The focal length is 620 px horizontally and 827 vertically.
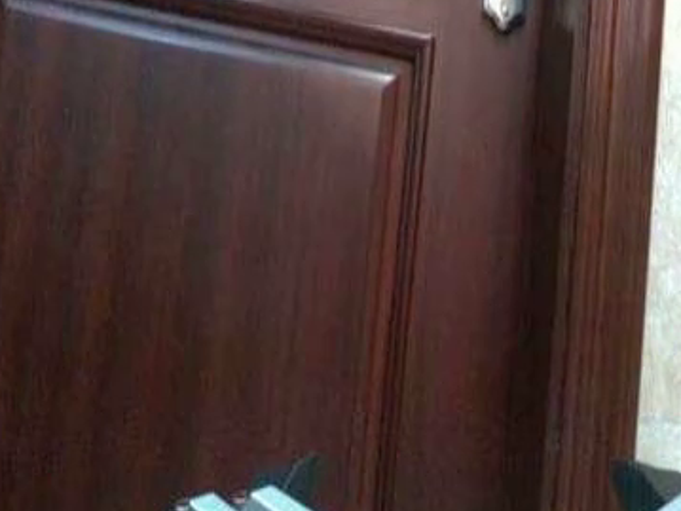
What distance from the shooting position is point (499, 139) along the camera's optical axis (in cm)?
60.9

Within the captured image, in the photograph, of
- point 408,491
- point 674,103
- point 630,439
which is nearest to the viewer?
point 630,439

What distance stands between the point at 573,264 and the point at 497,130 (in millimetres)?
149

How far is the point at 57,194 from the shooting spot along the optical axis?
595mm

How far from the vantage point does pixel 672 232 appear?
51.0 centimetres

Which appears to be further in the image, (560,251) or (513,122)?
(513,122)

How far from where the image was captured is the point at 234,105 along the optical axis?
0.606m

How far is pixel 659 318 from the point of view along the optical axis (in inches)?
19.87

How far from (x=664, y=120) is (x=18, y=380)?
59.2 cm

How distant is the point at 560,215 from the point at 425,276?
0.453ft

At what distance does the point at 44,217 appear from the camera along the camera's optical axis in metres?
0.594

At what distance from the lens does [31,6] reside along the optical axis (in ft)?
1.978

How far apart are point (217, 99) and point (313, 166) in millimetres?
99

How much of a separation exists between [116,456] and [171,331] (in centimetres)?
9.4

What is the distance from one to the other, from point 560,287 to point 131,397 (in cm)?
38.7

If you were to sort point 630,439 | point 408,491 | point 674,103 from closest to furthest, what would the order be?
point 630,439
point 674,103
point 408,491

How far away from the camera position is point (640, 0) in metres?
0.504

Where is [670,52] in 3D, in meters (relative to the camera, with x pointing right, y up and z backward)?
(0.294, 0.137, -0.520)

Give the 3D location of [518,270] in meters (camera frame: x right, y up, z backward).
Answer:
(0.175, -0.011, -0.593)

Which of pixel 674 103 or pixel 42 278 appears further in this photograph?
pixel 42 278

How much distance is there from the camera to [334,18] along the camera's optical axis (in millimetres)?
612

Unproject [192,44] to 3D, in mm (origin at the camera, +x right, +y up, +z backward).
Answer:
(-134, 146, -607)

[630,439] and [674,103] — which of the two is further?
[674,103]
